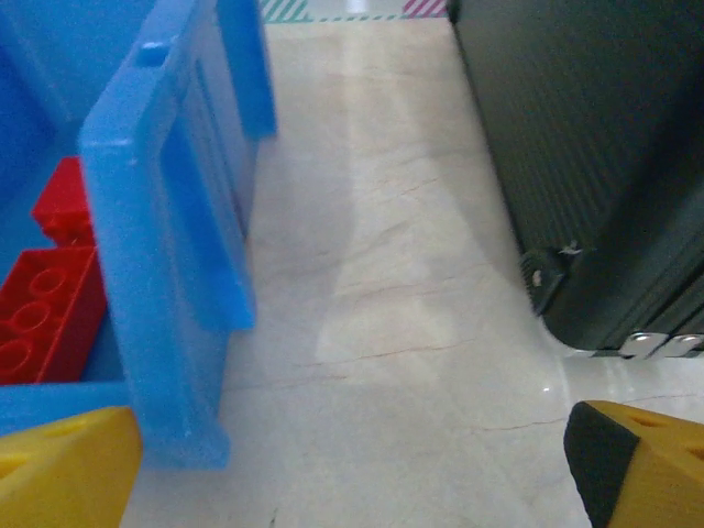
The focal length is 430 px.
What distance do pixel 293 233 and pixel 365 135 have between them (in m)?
0.09

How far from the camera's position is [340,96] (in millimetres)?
290

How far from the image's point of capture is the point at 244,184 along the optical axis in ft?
0.66

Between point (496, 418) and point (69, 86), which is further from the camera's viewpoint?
point (69, 86)

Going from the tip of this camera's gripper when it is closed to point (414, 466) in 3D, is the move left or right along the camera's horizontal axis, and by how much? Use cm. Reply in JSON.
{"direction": "right", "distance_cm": 2.1}

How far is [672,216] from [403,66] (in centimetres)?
25.1

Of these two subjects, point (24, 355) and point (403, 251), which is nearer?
point (24, 355)

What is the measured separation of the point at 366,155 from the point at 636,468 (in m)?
0.20

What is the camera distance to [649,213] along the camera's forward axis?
0.11 m

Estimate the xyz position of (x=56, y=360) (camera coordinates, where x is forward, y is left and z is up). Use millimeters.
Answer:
(150, 101, -33)

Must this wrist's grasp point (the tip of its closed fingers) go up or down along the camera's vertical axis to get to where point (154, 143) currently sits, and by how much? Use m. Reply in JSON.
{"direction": "up", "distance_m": 0.059}

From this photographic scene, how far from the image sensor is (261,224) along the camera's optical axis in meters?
0.22

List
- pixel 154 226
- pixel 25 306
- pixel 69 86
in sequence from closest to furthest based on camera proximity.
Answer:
1. pixel 154 226
2. pixel 25 306
3. pixel 69 86

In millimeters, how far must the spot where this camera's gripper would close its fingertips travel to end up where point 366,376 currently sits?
73

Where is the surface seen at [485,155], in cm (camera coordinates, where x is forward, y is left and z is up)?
(24.4, -7.9, 6.2)

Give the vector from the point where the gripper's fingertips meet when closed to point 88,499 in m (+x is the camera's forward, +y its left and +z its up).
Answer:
(-0.016, 0.048, -0.007)

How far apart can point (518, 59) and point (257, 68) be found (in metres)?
0.13

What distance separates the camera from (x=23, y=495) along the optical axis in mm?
62

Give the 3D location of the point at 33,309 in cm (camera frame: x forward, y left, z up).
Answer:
(16.0, 11.7, -1.6)

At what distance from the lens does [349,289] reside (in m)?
0.19

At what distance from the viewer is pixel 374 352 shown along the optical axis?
0.564 feet

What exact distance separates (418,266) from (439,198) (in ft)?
0.15

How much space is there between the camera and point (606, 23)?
0.384 ft

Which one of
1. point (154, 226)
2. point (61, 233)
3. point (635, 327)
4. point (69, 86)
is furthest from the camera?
point (69, 86)

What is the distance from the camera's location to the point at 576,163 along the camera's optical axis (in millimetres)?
133

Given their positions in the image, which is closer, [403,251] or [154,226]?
[154,226]

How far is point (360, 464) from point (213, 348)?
0.07 metres
